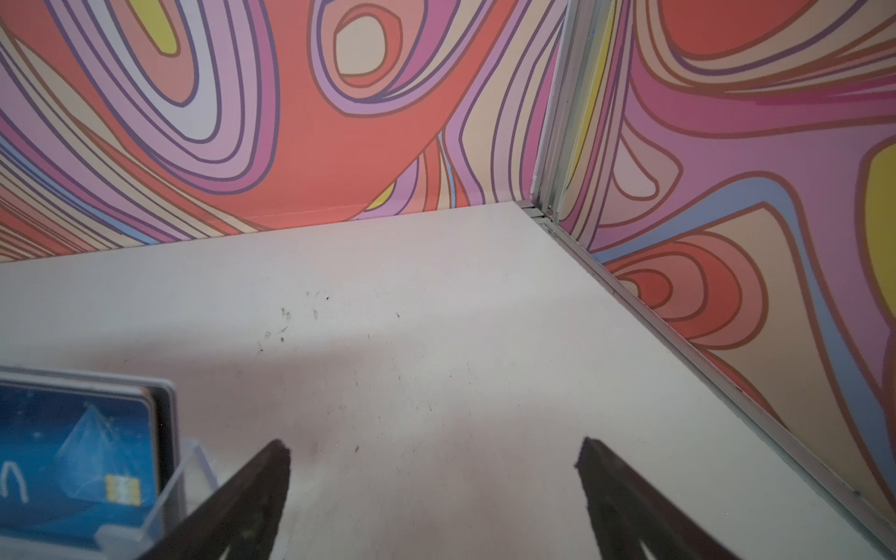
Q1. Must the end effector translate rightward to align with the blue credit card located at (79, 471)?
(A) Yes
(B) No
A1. B

